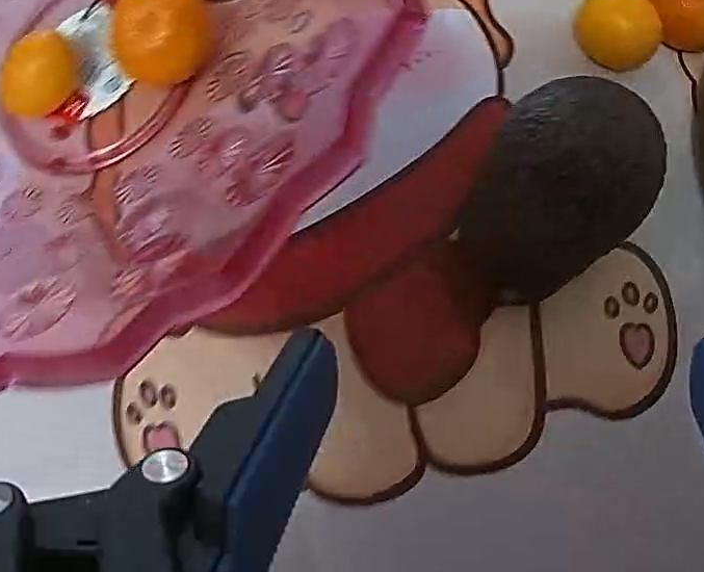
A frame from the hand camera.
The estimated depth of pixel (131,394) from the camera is 9 inches.
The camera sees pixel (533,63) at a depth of 9 inches.
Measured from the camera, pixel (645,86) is 9 inches away.
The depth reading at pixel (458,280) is 9 inches.
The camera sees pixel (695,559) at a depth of 8 inches.
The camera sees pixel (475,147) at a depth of 9 inches.
